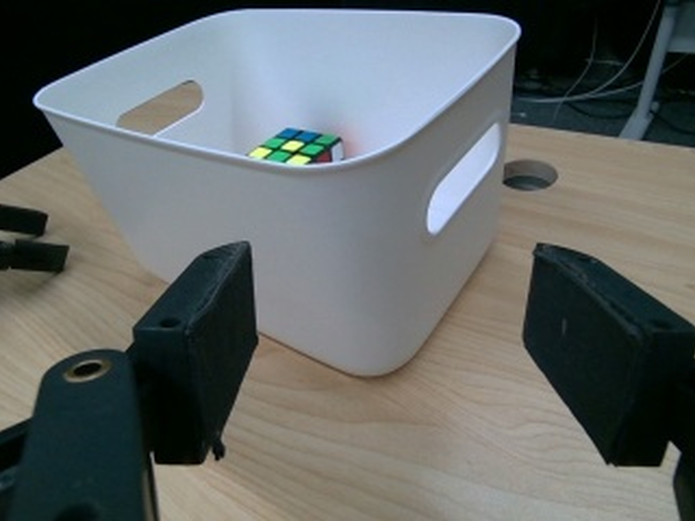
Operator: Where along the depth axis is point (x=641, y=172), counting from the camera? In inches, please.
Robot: 15.1 in.
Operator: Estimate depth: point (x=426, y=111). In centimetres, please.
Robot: 33.0 cm.
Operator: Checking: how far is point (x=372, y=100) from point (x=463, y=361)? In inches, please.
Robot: 7.9 in.
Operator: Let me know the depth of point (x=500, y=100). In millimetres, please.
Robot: 246 mm.
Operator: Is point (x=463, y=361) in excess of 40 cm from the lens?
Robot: No.
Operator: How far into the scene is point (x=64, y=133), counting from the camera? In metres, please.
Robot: 0.270 m.
